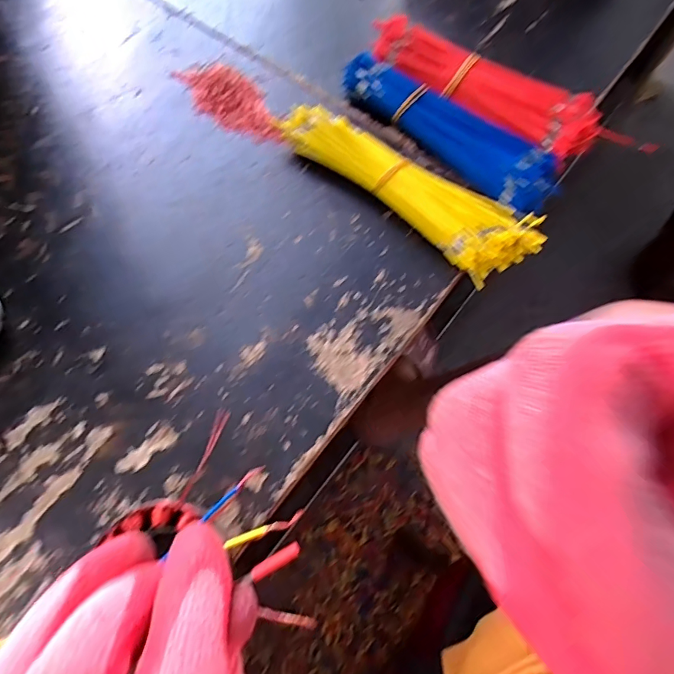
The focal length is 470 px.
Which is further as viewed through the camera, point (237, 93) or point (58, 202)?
point (237, 93)

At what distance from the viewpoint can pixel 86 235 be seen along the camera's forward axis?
0.444 meters

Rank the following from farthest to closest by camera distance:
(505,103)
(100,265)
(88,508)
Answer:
(505,103)
(100,265)
(88,508)

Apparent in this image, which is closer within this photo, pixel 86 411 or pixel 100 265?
pixel 86 411

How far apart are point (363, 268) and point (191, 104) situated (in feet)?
0.888

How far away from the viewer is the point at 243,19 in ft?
1.852

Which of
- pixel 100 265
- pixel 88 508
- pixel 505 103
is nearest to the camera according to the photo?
pixel 88 508

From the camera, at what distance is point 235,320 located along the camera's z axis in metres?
0.405

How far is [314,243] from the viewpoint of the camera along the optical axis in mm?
438

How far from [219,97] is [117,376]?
318 millimetres

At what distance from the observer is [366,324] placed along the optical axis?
1.324ft

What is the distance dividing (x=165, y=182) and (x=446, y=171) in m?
0.278

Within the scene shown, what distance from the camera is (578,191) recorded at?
1208mm

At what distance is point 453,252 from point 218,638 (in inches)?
14.30

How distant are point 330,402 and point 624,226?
1073 millimetres

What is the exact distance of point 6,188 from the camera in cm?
46.2

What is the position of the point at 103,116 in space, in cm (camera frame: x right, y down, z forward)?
(-24.9, -23.5, 50.2)

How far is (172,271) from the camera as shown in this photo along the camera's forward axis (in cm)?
42.6

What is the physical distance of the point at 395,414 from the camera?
2.432 ft

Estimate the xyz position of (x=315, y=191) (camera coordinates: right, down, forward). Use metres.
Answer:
(-0.021, -0.143, 0.465)

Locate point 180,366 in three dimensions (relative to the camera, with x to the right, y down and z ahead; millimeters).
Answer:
(-129, 24, 388)

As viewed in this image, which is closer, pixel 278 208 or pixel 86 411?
pixel 86 411

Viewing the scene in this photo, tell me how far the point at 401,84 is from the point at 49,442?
468mm
